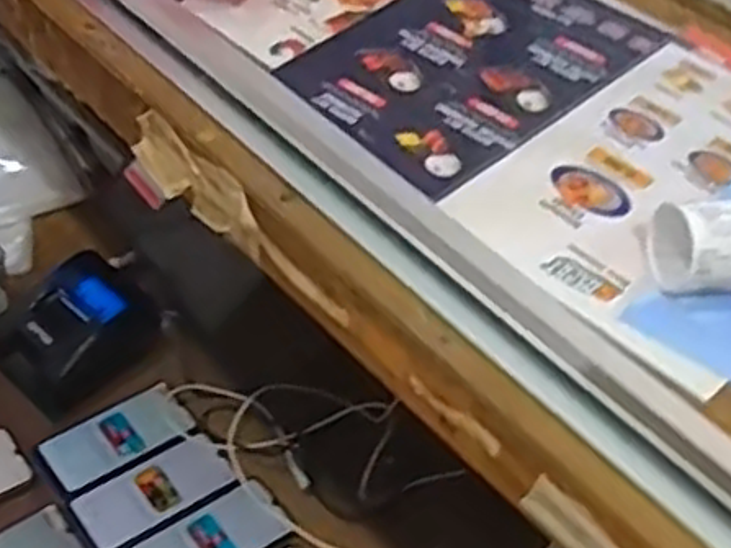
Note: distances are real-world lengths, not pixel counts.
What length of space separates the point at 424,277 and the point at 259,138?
16.0cm

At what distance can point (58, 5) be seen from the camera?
0.793 m

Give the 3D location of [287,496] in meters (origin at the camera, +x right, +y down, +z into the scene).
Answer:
(-0.076, 0.215, 0.944)

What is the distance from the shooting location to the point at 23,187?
3.865ft

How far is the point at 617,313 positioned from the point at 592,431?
9.3cm

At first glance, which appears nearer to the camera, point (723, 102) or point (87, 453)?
point (723, 102)

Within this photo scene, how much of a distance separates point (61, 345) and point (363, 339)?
1.501 ft

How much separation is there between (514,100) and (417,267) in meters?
0.200

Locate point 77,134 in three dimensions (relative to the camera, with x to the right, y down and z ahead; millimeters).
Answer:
(-370, -179, 1253)

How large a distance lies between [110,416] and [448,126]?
46.6cm

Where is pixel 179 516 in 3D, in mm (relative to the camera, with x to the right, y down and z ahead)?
(-176, 229, 909)

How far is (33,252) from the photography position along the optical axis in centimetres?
114.0

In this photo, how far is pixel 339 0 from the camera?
32.93 inches

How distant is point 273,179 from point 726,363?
301 mm

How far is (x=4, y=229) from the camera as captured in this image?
3.747 feet

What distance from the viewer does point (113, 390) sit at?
3.275ft

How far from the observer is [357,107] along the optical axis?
2.463ft

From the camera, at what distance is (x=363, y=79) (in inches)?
30.31

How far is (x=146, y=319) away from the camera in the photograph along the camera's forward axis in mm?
1055
